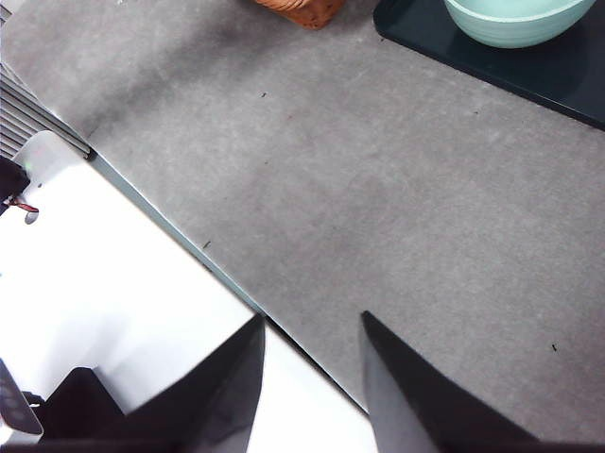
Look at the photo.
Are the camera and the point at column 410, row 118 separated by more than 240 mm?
yes

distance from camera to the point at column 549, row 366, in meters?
approx. 0.260 m

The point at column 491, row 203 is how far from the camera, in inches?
approx. 12.1 in

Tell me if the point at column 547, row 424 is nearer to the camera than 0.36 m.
yes

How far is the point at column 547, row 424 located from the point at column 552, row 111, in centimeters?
approx. 21.5 cm

